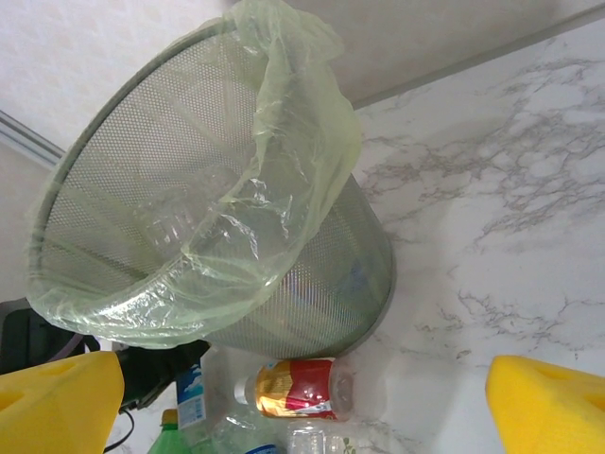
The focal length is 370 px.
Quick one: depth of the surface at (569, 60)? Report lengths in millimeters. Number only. 454
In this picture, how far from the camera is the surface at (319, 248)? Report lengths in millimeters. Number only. 285
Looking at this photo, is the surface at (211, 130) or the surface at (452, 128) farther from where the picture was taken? surface at (452, 128)
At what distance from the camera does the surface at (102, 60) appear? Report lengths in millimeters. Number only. 592
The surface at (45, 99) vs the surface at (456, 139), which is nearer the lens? surface at (456, 139)
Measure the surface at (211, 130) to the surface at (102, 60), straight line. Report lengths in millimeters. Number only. 327
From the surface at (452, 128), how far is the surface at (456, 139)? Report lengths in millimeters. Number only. 21
